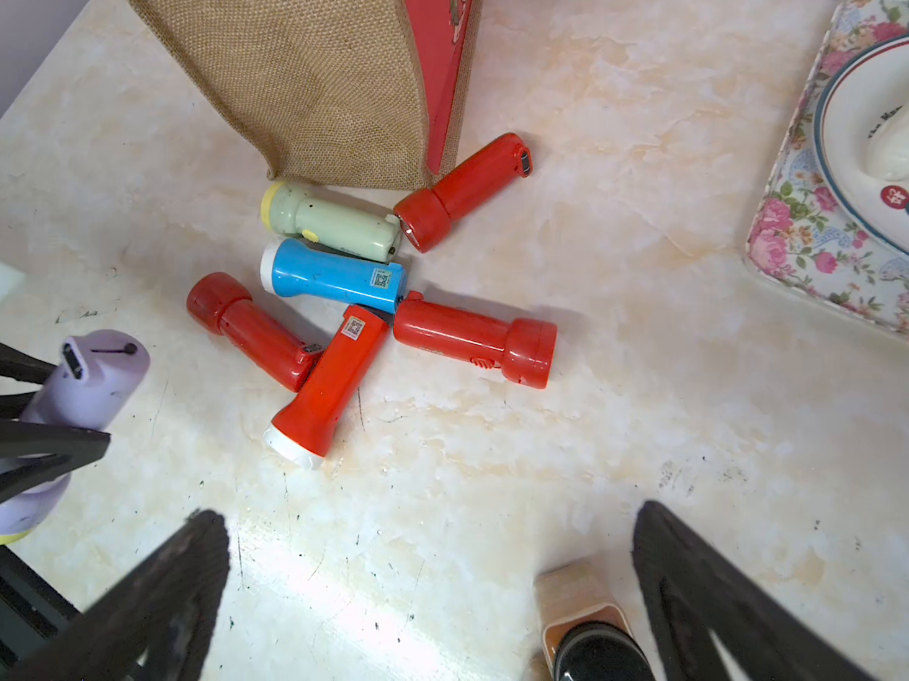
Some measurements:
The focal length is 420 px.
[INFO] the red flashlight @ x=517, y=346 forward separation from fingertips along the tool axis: 18.5 cm
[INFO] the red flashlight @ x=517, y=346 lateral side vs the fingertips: right
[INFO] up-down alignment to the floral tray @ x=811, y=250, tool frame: 2.5 cm down
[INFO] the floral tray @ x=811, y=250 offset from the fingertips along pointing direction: 23.5 cm
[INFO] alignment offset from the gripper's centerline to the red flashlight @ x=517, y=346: 5.9 cm to the right, 7.3 cm down
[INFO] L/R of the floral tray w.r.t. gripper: right
